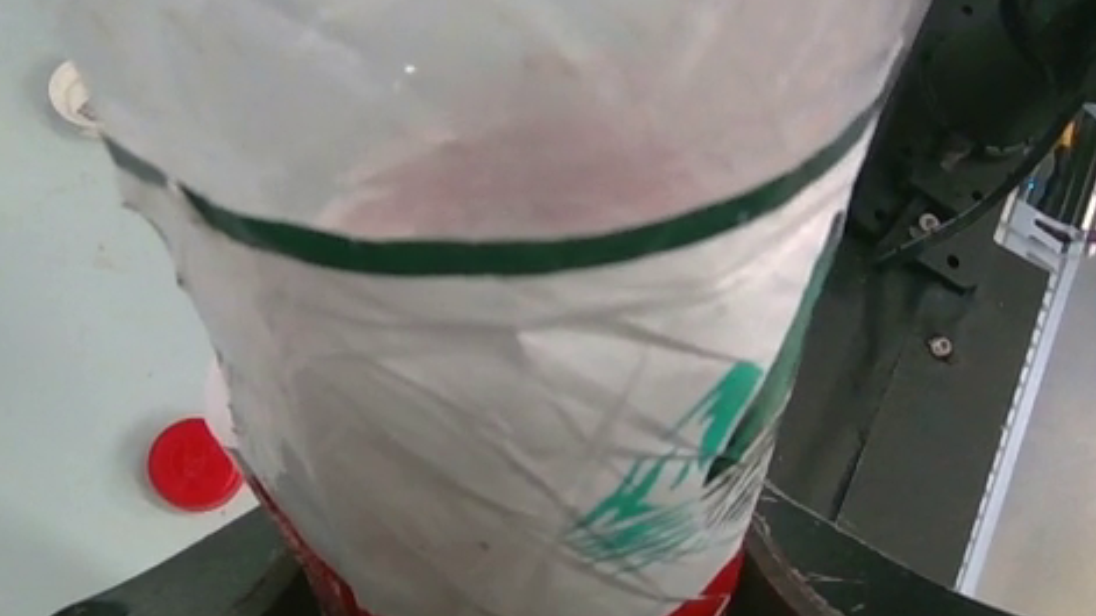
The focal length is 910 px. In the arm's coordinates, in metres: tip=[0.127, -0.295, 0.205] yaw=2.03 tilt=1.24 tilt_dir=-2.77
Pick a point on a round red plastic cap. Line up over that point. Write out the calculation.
Round red plastic cap: pixel (191, 470)
Spot straight below the gripper: (536, 440)
Error right in the image ~ -0.079 m
Error up in the image ~ 0.029 m, ignoring height (the point only appears below the landing spot because of the viewpoint)
Image right, in the arm's axes = (cos(yaw), sin(yaw)) = (cos(2.03), sin(2.03)) = (-0.443, 0.896)
Image up, in the arm's axes = (-sin(yaw), cos(yaw)) = (-0.896, -0.443)
Move = error right * image right + error up * image up = -0.079 * (-0.443, 0.896) + 0.029 * (-0.896, -0.443) = (0.009, -0.084) m
New position = tip + move = (0.127, -0.295) + (0.009, -0.084) = (0.136, -0.379) m
Length of the move = sqrt(0.009**2 + (-0.084)**2) = 0.084 m
Lined up to begin with (within 0.02 m)? 0.084 >= 0.02, so no
